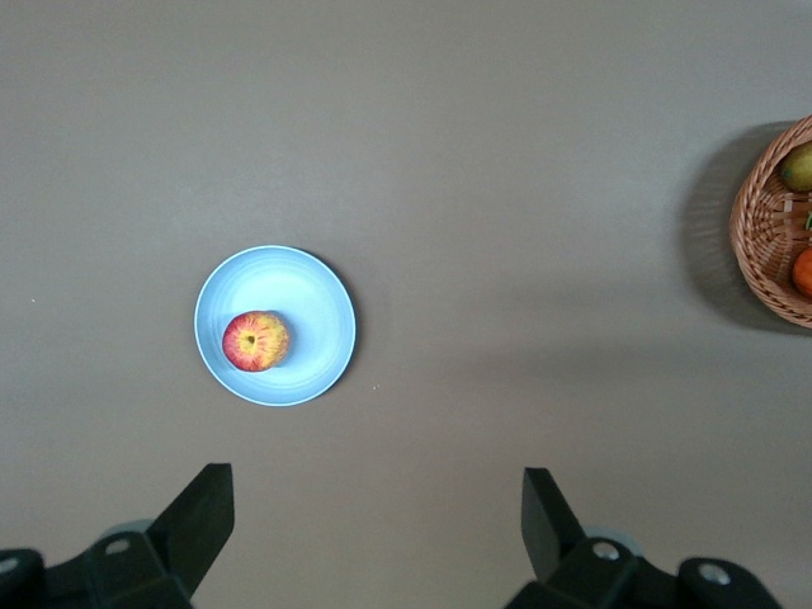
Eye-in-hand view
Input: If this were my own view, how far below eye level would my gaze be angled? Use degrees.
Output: 83 degrees
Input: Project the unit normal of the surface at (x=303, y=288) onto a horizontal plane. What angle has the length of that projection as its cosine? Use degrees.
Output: 86 degrees
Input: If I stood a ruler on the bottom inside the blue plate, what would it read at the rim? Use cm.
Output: 1.8 cm
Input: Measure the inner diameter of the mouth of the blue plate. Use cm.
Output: 18.5 cm
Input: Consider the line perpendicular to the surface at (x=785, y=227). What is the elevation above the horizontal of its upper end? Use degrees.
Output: 87 degrees
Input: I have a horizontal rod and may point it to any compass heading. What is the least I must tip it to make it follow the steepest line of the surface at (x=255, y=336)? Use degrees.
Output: 8 degrees
